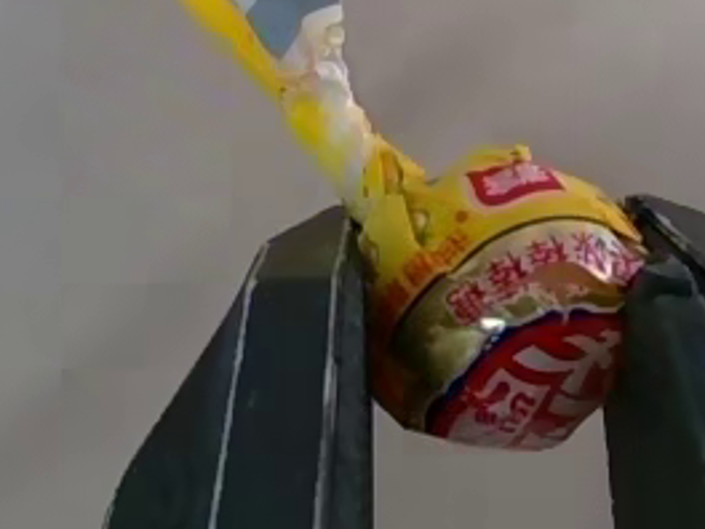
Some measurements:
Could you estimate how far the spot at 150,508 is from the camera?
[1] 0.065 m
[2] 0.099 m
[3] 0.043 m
1
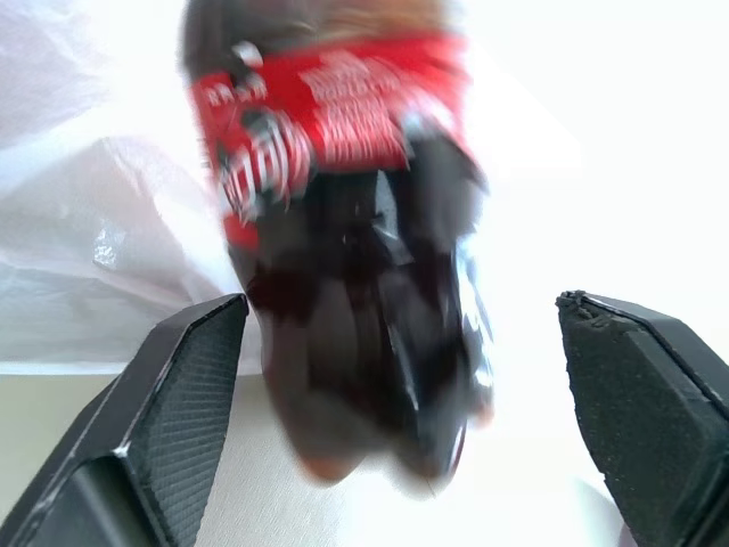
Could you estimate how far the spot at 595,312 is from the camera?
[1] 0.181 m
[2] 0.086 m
2
